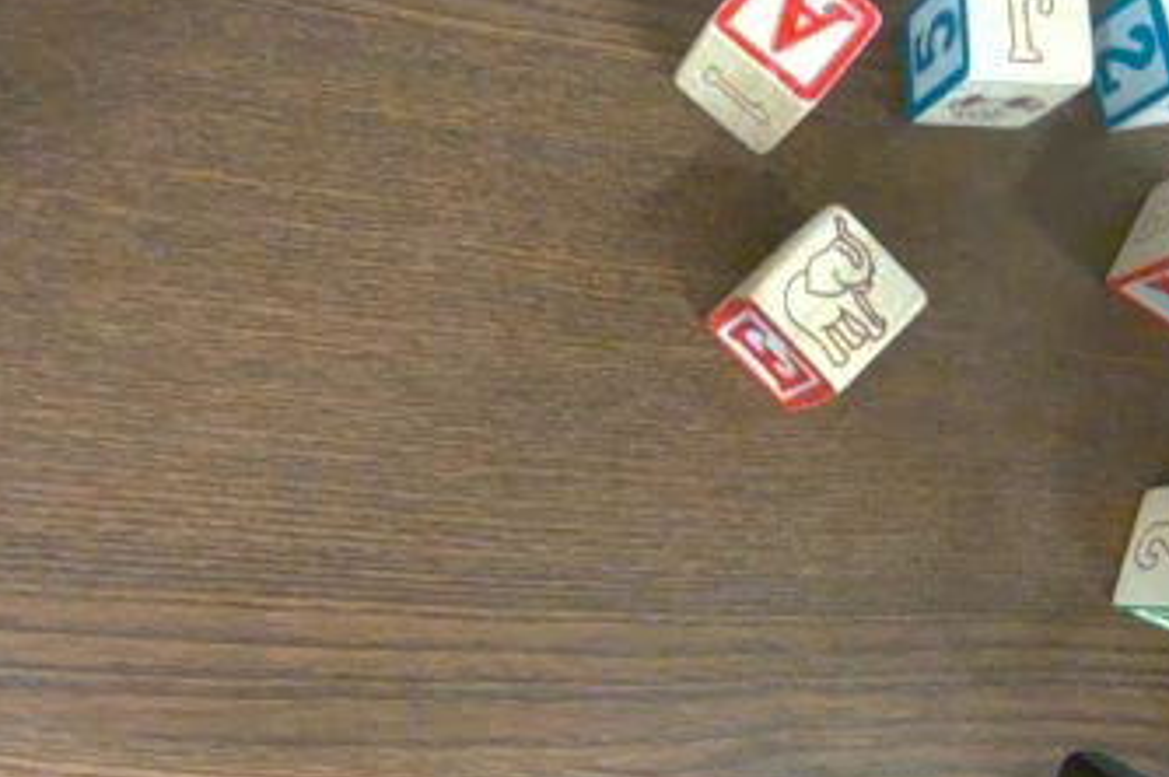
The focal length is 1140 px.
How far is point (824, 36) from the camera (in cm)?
25.3
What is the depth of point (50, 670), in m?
0.243
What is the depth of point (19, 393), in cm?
25.1
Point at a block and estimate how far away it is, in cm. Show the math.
Position in the image: (789, 33)
Opposite edges: (723, 3), (829, 89)
Span in pixels = √((829 − 723)² + (89 − 3)²) = 136 px
Actual span ≈ 3.0 cm
Distance = focal length × actual span ÷ span in pixels = 1140 × 3.0 ÷ 136 = 25.1 cm
